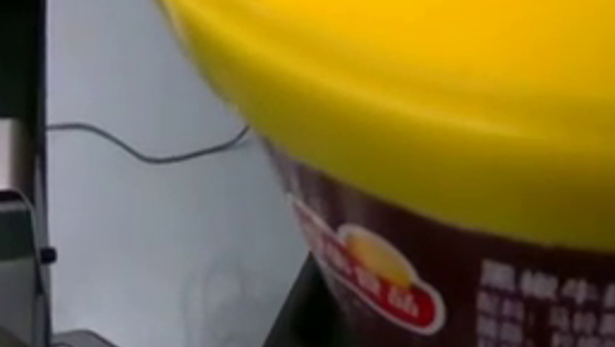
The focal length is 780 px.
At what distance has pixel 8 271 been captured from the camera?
47.2cm

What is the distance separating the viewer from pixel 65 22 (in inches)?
57.48

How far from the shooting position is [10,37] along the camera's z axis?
520 millimetres

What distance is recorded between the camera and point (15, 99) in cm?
49.9
